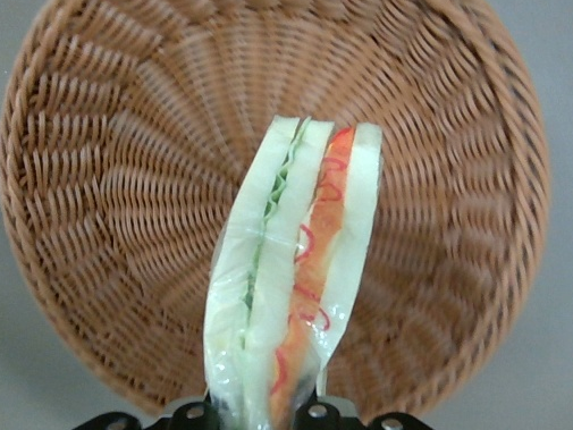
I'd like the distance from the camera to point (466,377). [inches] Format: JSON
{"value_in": 8.9}
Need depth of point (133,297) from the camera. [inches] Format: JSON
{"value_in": 11.7}
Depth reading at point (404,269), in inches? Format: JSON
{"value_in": 10.5}
